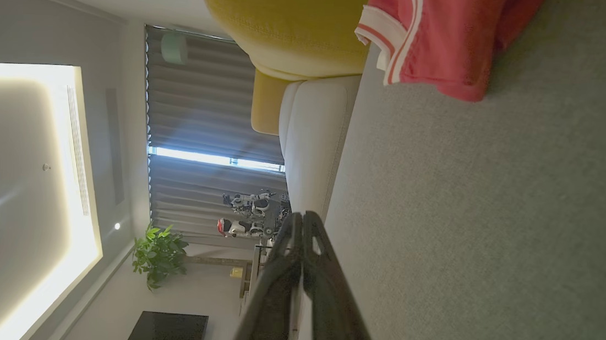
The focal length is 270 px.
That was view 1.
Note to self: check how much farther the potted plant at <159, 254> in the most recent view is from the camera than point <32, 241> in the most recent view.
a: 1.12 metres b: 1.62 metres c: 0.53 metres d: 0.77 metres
a

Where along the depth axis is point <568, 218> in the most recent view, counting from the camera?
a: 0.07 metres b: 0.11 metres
b

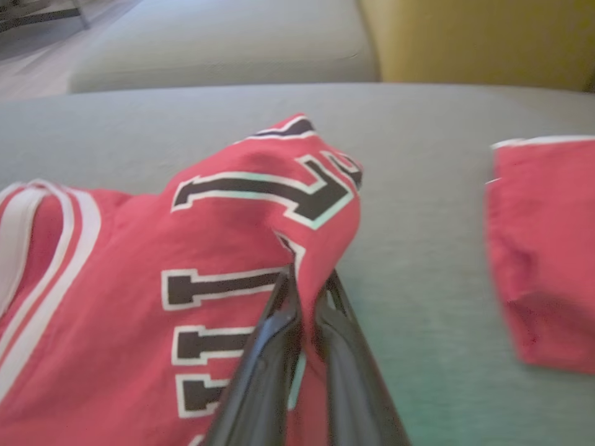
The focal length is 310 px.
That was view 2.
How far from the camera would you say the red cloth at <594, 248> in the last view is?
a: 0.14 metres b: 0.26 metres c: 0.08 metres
a

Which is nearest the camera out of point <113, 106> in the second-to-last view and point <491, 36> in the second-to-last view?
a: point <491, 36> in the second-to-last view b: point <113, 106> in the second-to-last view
a

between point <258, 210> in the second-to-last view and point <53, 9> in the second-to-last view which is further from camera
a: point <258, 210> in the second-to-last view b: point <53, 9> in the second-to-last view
a

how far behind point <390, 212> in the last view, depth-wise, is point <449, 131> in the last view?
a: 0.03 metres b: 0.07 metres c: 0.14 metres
b

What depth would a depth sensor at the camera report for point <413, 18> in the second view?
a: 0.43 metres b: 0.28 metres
a

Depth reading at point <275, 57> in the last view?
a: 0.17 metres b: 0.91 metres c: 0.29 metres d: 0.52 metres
d

